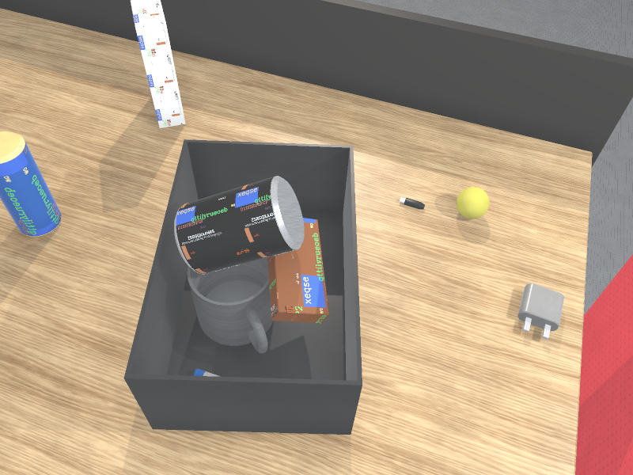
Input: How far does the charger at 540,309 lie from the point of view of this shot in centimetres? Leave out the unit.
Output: 63
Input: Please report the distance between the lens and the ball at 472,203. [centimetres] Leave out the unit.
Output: 71
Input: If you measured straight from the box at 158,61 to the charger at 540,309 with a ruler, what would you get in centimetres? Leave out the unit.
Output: 59
